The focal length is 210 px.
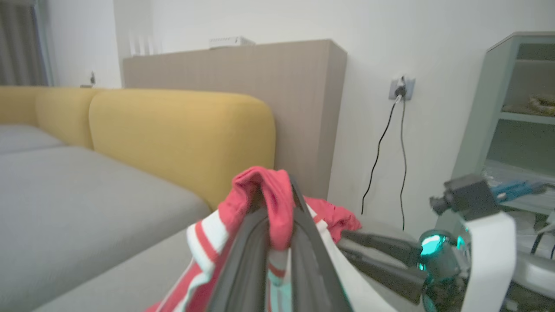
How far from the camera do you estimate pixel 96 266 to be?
17.43 inches

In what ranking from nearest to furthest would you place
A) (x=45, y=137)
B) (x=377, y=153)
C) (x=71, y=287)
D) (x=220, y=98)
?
(x=71, y=287) < (x=220, y=98) < (x=377, y=153) < (x=45, y=137)

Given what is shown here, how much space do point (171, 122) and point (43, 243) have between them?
1.589 feet

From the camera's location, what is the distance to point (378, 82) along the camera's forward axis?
0.864 meters

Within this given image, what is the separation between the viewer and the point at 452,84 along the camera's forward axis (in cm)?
75.4

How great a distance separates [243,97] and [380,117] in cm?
57.8

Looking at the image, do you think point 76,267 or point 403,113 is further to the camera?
point 403,113

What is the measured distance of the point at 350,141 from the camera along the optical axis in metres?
0.980

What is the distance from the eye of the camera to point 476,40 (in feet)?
2.266

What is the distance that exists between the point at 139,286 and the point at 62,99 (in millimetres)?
1565

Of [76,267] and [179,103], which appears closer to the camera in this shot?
[76,267]

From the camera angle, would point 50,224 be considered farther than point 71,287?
Yes

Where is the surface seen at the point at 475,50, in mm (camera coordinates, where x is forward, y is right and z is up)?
(700, 691, 402)

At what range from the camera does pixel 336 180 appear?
1054 mm

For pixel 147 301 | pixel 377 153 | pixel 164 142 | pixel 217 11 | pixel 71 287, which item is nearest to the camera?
pixel 147 301

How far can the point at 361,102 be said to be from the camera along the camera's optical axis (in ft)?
3.005

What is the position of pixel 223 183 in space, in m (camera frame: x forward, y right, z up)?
(0.745, -0.188, -0.065)

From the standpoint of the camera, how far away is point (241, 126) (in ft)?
2.411

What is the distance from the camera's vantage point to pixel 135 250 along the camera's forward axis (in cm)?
51.1

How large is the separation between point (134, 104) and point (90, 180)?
0.350 meters

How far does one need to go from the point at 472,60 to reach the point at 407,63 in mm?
207

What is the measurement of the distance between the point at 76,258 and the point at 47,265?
0.047 meters

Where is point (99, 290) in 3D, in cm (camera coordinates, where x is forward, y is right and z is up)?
(31.6, -27.7, -19.6)
